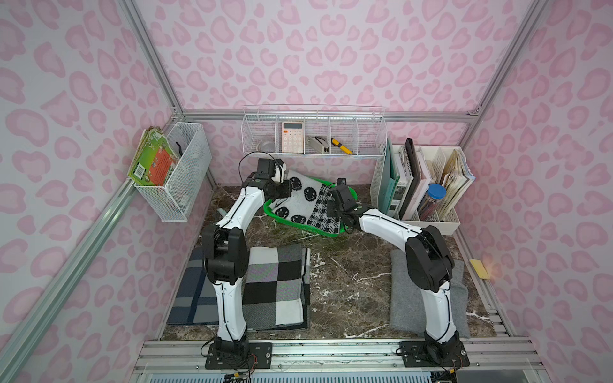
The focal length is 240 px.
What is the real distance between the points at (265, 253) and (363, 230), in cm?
44.9
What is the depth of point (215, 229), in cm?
55.8
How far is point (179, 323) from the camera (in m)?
0.804
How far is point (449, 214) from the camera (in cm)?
104.6
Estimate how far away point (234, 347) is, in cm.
64.1
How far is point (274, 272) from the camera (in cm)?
91.6
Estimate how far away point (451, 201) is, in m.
0.971
